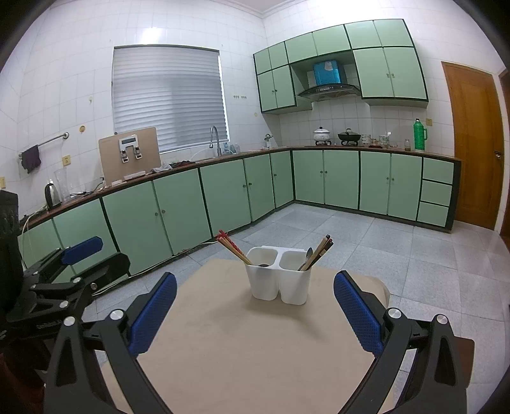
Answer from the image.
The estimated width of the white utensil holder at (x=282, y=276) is 14.3 centimeters.
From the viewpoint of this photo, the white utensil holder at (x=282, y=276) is 41.0 centimeters away.
